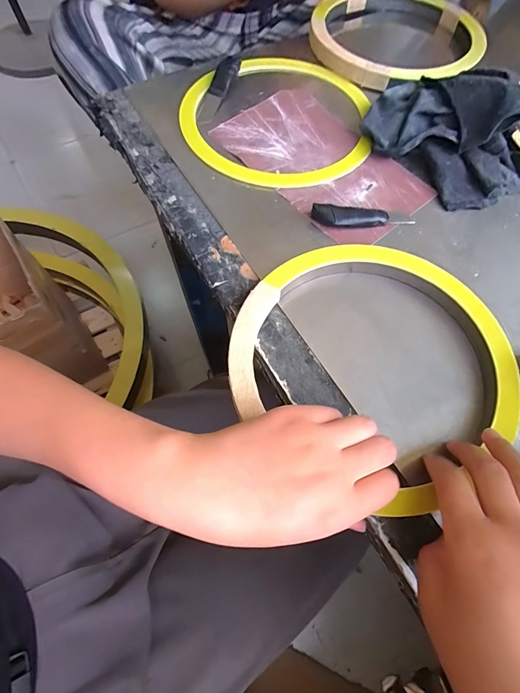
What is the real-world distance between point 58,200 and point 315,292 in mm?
1347

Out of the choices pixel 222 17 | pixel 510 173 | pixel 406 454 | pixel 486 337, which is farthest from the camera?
pixel 222 17

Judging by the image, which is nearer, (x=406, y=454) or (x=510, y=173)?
(x=406, y=454)

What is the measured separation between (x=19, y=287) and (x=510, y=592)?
108.8 cm

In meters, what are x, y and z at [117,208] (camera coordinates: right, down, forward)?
(-0.511, -0.485, 1.267)

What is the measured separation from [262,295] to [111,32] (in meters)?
0.508

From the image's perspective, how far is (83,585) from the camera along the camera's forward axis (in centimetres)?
28.9

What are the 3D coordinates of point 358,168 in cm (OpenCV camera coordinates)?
(10.8, -18.8, 38.4)

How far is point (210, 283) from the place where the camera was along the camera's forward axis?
310 mm

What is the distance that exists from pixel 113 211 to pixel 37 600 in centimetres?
127.1

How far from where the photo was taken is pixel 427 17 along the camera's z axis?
53.6 cm

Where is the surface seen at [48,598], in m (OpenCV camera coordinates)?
(-0.187, 0.224, 0.270)

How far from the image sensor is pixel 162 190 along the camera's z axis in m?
0.360

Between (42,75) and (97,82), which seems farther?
(42,75)

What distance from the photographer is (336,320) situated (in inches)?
11.84

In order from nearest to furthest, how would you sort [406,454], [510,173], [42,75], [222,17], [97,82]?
[406,454], [510,173], [97,82], [222,17], [42,75]

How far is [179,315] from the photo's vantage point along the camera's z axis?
115.5 cm

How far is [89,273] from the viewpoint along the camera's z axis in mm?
992

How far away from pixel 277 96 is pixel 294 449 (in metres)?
0.428

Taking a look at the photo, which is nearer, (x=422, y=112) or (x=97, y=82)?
(x=422, y=112)

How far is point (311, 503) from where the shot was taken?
166 millimetres

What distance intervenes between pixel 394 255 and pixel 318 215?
86 millimetres

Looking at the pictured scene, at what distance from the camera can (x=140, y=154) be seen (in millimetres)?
383
